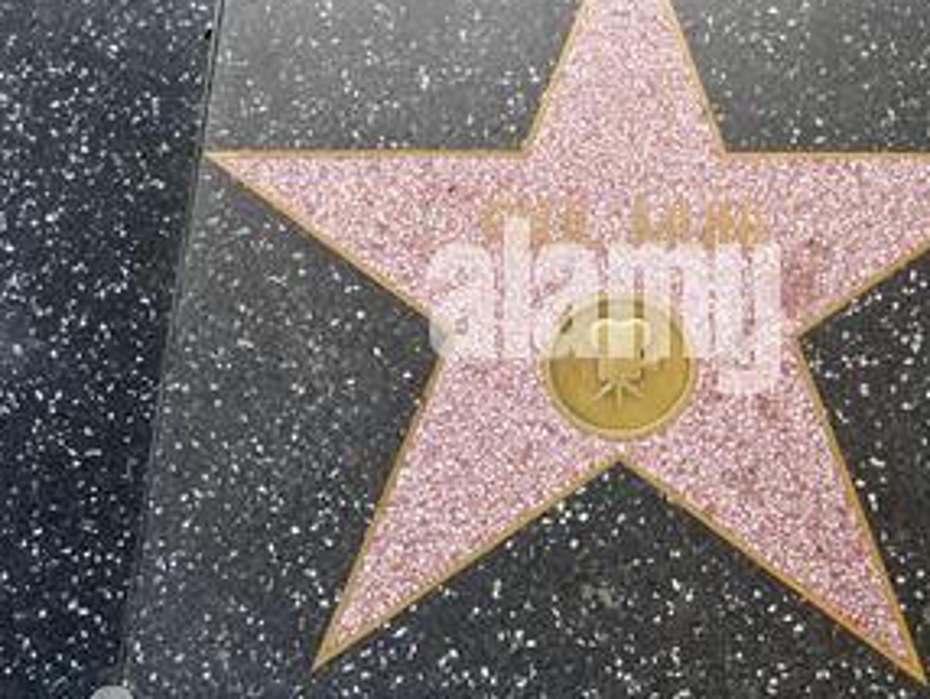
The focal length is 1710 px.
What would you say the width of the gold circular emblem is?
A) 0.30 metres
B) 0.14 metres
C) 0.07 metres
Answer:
B
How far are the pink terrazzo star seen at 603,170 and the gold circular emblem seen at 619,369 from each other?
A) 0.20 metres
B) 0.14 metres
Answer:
A
